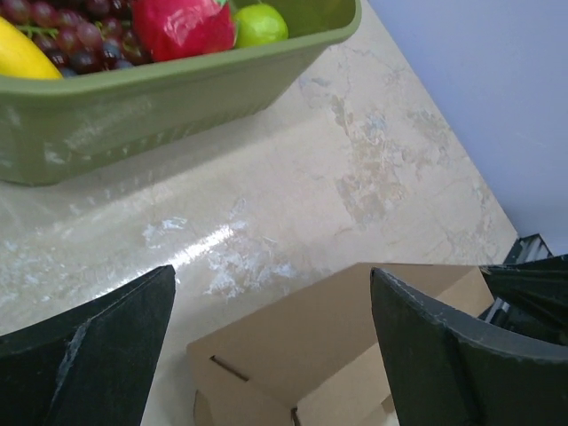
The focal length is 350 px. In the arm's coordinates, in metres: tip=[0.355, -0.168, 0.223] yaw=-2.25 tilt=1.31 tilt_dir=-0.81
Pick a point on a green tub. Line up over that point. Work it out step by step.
Green tub: pixel (69, 128)
Spot straight below the gripper: (172, 327)
Gap right in the picture ≈ -0.101 m
Gap up in the picture ≈ 0.098 m
Picture right, in the arm's axes = (cos(yaw), sin(yaw)) = (cos(-2.25), sin(-2.25)) = (-0.628, -0.778)
Picture up, in the arm's axes = (-sin(yaw), cos(yaw)) = (0.778, -0.628)
Move = gap right * picture right + gap up * picture up = -0.101 * (-0.628, -0.778) + 0.098 * (0.778, -0.628) = (0.140, 0.017) m
New position = tip + move = (0.355, -0.168) + (0.140, 0.017) = (0.495, -0.151) m
Length of the move = sqrt(0.140^2 + 0.017^2) = 0.141 m
Lined up already (within 0.02 m)? 0.141 >= 0.02, so no
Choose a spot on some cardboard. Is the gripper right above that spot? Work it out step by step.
Cardboard: pixel (298, 363)
Spot straight below the gripper: (172, 327)
Gap right in the picture ≈ 0.047 m
Gap up in the picture ≈ -0.033 m
Picture right, in the arm's axes = (cos(yaw), sin(yaw)) = (cos(-2.25), sin(-2.25)) = (-0.628, -0.778)
Picture up, in the arm's axes = (-sin(yaw), cos(yaw)) = (0.778, -0.628)
Move = gap right * picture right + gap up * picture up = 0.047 * (-0.628, -0.778) + (-0.033) * (0.778, -0.628) = (-0.055, -0.016) m
New position = tip + move = (0.355, -0.168) + (-0.055, -0.016) = (0.300, -0.184) m
Length of the move = sqrt((-0.055)^2 + (-0.016)^2) = 0.057 m
Lined up (within 0.02 m)? 0.057 >= 0.02, so no
